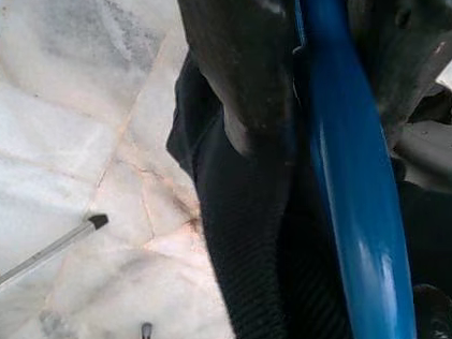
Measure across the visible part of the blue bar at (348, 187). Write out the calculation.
Actual span: about 1.1 cm
Edge pixels: (322, 193), (395, 178)
Apparent span = sqrt((395 - 322)^2 + (193 - 178)^2) = 75 px
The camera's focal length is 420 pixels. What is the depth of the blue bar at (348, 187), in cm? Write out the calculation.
Distance from the camera = focal length * actual span / apparent span = 420 * 1.1 / 75 = 6.2 cm
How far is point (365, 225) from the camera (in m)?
0.064
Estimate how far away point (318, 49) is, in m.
0.067
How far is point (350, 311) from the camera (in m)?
0.067
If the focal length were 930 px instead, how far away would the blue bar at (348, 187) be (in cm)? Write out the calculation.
Distance from the camera = focal length * actual span / apparent span = 930 * 1.1 / 75 = 13.6 cm
